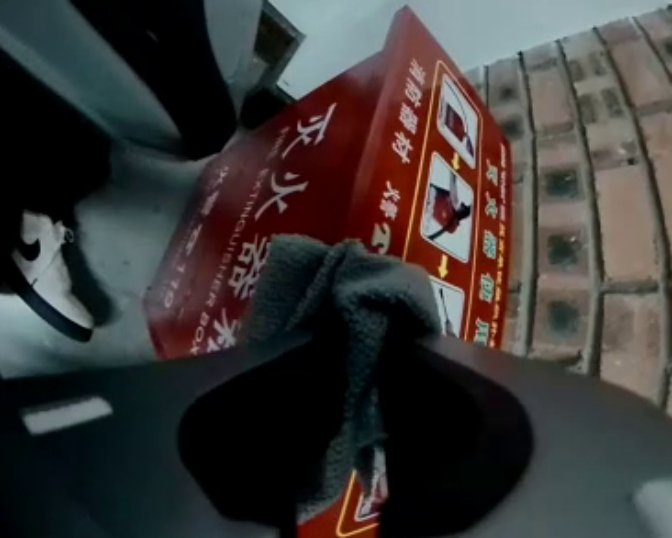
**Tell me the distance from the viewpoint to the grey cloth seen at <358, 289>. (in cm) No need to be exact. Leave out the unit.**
10

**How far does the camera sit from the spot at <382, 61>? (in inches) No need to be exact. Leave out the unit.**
6

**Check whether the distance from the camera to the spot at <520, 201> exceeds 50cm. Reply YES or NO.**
NO

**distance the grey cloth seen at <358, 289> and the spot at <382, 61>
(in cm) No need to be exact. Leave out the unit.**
15

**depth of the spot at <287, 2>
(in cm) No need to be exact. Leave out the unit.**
46

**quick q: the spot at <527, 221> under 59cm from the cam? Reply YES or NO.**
YES

